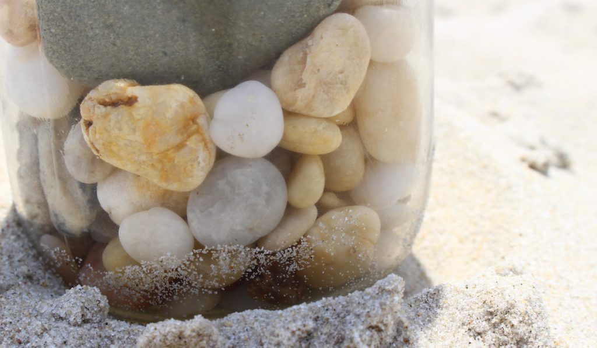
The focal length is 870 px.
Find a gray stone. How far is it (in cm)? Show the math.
Position in the image: (60, 183)
Opposite edges: (49, 121), (77, 235)
Size in pixels = √((77 - 49)² + (235 - 121)²) = 117 px
Physical size ≈ 2.7 cm
Depth = focal length × physical size / size in pixels = 870 × 2.7 / 117 = 20.1 cm
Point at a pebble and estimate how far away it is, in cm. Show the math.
Position in the image: (150, 131)
Opposite edges: (83, 100), (213, 161)
Size in pixels = √((213 - 83)² + (161 - 100)²) = 144 px
Physical size ≈ 3.0 cm
Depth = focal length × physical size / size in pixels = 870 × 3.0 / 144 = 18.1 cm
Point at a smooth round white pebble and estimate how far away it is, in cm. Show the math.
Position in the image: (237, 201)
Opposite edges: (192, 230), (281, 174)
Size in pixels = √((281 - 192)² + (230 - 174)²) = 105 px
Physical size ≈ 2.3 cm
Depth = focal length × physical size / size in pixels = 870 × 2.3 / 105 = 19.1 cm
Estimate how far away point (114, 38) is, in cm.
18.1
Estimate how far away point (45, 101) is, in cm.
19.5
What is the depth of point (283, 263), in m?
0.198
